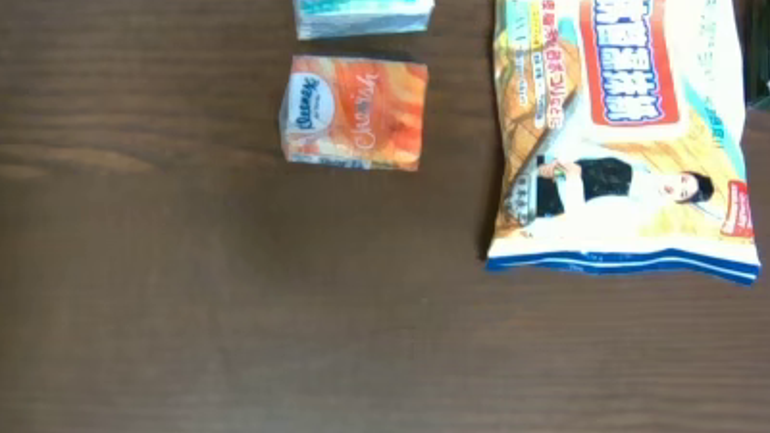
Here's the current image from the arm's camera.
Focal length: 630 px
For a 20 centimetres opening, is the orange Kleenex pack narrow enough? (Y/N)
Y
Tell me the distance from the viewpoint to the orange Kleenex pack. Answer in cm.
Approx. 32.5 centimetres
